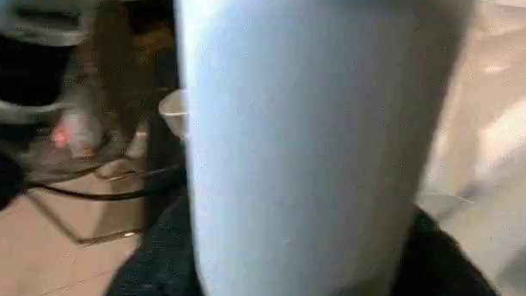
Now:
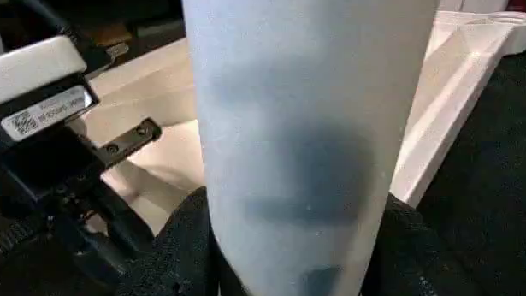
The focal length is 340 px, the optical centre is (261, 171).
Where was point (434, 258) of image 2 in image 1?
on the gripper
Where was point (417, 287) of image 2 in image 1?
on the gripper
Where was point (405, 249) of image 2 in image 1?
on the gripper
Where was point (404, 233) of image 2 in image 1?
on the gripper
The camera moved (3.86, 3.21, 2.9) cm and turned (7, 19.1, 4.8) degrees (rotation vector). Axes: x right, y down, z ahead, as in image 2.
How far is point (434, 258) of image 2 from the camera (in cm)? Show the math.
Match in image 1: it moves with the camera, so can't triangulate
Depth ≈ 6.4 cm
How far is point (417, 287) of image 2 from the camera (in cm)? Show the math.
Match in image 1: it moves with the camera, so can't triangulate
Depth ≈ 6.2 cm
